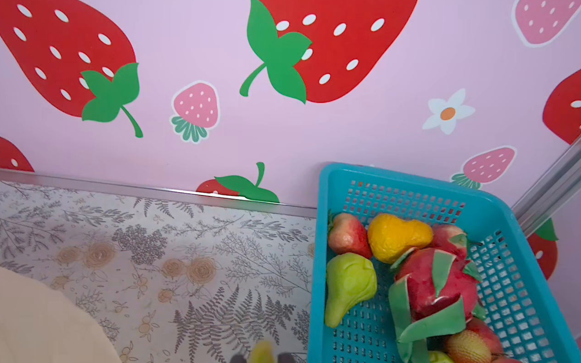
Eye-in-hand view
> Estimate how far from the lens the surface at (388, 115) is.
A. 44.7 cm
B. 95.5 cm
A.
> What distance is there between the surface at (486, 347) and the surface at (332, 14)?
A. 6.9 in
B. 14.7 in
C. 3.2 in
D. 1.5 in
B.
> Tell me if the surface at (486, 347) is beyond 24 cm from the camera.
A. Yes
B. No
A.
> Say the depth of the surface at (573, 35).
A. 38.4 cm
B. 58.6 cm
A.
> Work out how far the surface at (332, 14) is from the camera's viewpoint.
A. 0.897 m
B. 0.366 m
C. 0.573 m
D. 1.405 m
B.
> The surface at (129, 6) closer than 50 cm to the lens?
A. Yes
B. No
A.
